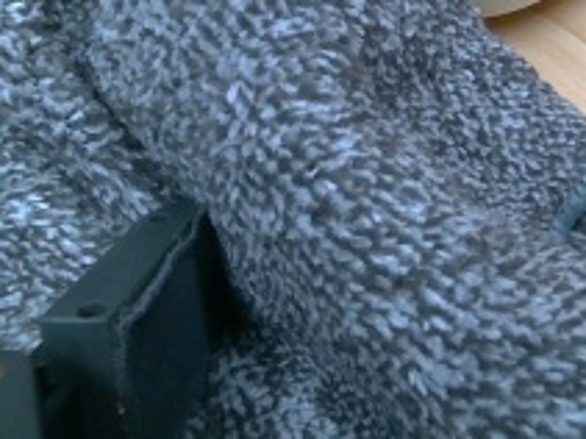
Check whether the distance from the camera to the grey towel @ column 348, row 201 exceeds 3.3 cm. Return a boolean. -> True
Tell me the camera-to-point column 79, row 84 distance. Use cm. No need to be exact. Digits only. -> 9
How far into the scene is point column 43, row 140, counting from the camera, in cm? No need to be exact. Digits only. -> 9
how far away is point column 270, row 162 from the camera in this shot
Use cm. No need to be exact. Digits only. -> 7
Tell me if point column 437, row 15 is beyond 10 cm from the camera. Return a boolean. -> False
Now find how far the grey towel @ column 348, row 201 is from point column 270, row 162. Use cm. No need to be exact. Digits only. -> 1
